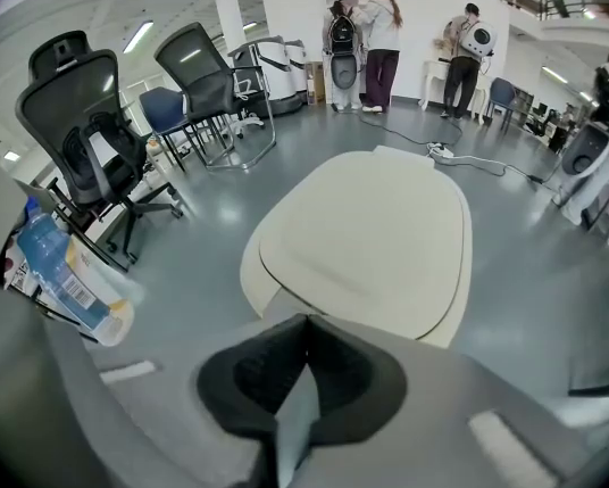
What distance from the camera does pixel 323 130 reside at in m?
1.445

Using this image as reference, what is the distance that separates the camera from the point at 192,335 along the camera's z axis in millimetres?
514

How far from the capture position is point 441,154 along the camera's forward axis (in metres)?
0.945

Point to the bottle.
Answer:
(63, 269)

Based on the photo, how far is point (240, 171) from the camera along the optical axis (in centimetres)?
115.1

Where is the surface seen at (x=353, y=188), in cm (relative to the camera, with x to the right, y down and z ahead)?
(5.5, -6.1, 17.8)

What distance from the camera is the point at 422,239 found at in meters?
0.145

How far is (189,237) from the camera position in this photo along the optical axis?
80.8cm

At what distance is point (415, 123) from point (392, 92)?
1445 mm

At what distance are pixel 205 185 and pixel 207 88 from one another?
68.1 centimetres

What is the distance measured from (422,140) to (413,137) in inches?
3.72

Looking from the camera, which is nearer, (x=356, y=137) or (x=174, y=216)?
(x=174, y=216)

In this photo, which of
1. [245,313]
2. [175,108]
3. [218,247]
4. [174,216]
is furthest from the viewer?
[175,108]

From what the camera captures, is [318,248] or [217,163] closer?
[318,248]

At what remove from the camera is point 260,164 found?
3.824 feet

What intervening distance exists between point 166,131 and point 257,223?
1.240 metres

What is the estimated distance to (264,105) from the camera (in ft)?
6.036

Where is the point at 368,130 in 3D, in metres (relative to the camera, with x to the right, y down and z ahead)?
(0.600, -1.057, 1.345)
